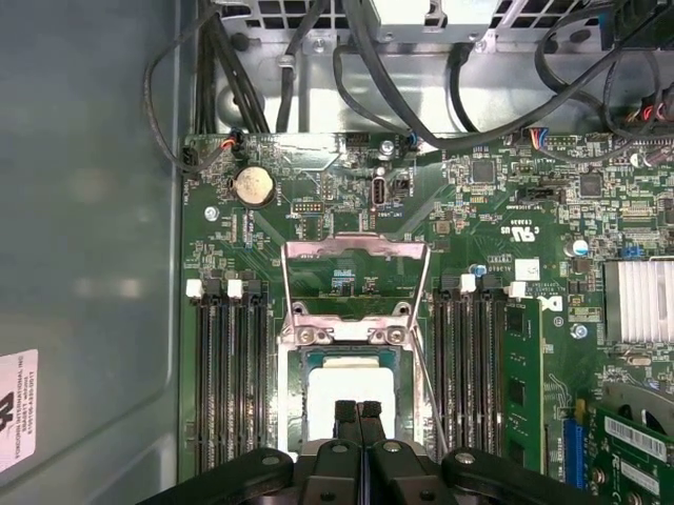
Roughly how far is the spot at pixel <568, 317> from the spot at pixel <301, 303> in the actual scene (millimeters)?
About 141mm
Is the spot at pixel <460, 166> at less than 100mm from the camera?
No
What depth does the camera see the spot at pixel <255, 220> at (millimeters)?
About 224mm
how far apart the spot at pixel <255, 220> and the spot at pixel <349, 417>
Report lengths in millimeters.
About 120mm
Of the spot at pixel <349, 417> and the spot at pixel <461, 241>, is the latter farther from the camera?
Yes
